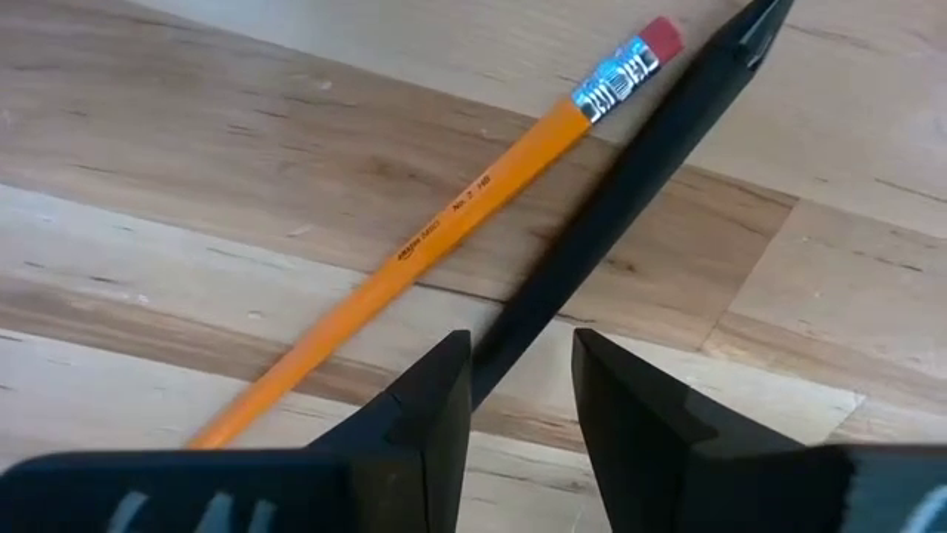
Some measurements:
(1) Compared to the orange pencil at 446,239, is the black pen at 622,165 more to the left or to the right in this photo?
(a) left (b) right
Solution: b
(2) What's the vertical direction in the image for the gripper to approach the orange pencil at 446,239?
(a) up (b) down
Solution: a
